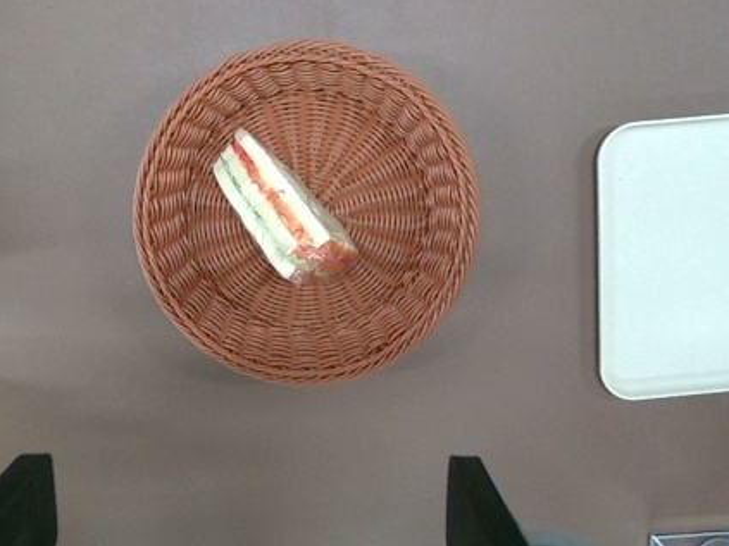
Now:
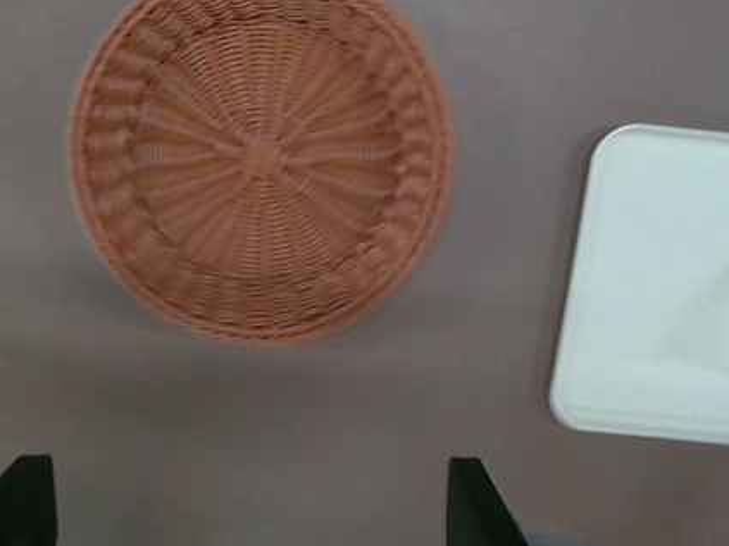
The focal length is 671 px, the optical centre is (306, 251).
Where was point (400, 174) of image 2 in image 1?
[431, 206]
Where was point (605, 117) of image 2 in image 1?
[604, 120]
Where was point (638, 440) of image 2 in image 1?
[687, 399]
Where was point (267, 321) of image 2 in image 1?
[338, 359]
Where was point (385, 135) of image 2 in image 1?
[411, 174]
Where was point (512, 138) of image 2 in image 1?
[523, 154]
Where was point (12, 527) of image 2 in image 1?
on the gripper
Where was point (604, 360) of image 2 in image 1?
[642, 335]
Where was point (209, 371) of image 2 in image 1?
[291, 411]
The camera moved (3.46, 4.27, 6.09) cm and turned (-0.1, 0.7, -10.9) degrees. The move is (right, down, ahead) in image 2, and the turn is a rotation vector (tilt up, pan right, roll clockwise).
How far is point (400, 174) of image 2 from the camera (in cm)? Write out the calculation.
In image 1: (431, 206)
Lens distortion: small
Without the rotation = (431, 206) rotated by (0.1, -0.7, 10.9) degrees = (429, 229)
Disparity in y = 229 - 174 = 55 px
Pixels from centre = 229 - 251 = -22 px
Depth = (focal length × move down - pixels from centre × move ahead) / disparity = (671 × 4.27 - (-22) × 6.09) / 55 = (2865.17 - (-133.98)) / 55 = 2999.15 / 55 = 54.5 cm
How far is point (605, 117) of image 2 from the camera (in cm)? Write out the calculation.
In image 1: (604, 120)
Lens distortion: small
Without the rotation = (604, 120) rotated by (0.1, -0.7, 10.9) degrees = (614, 177)
Disparity in y = 177 - 117 = 60 px
Pixels from centre = 177 - 251 = -74 px
Depth = (focal length × move down - pixels from centre × move ahead) / disparity = (671 × 4.27 - (-74) × 6.09) / 60 = (2865.17 - (-450.66)) / 60 = 3315.83 / 60 = 55.3 cm
